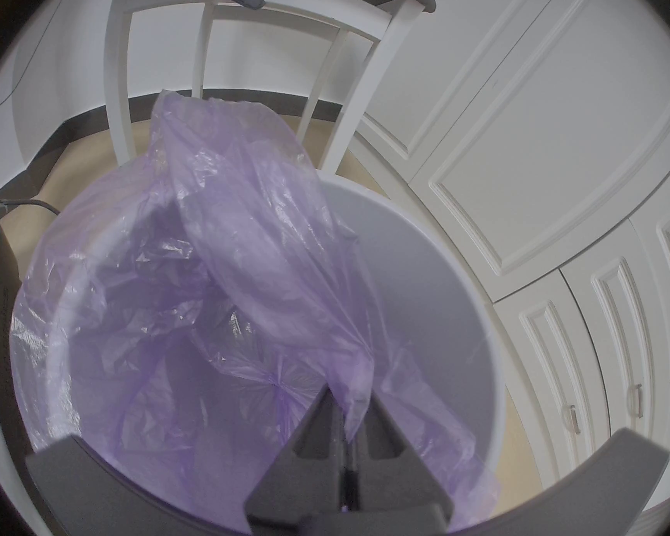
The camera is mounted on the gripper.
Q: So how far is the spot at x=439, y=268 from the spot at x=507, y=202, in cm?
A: 38.6 cm
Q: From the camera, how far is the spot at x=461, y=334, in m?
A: 0.126 m
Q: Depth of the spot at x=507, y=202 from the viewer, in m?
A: 0.338 m
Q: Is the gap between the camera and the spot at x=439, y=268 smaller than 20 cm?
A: Yes
